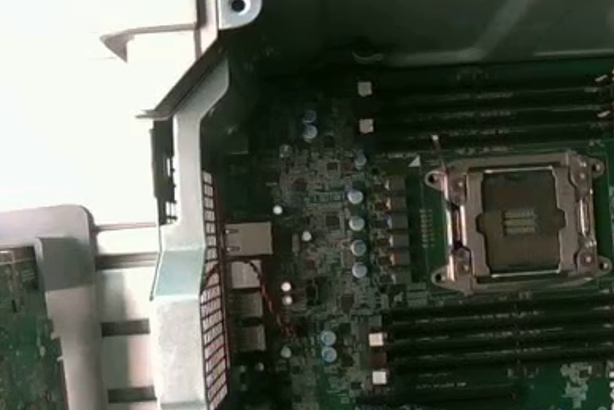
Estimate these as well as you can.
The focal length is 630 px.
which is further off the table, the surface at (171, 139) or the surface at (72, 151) the surface at (171, 139)
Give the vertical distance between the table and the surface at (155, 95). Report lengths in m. 0.159 m
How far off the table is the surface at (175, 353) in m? 0.164 m
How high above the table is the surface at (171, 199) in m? 0.146 m
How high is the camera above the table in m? 0.366 m
